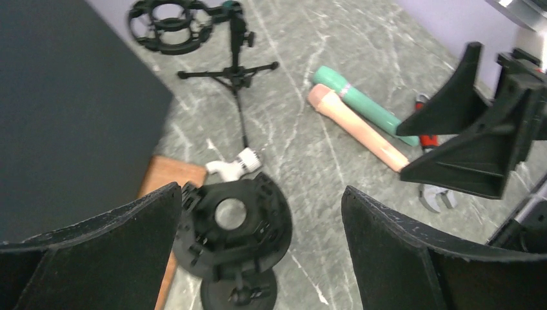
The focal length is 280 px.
How much farther point (376,62) is than point (24,78) from the camera: 35cm.
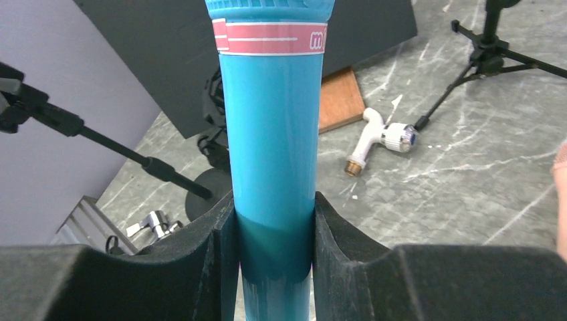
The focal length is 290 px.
How much farther point (136,110) is than point (361,128) from the camera: 23cm.
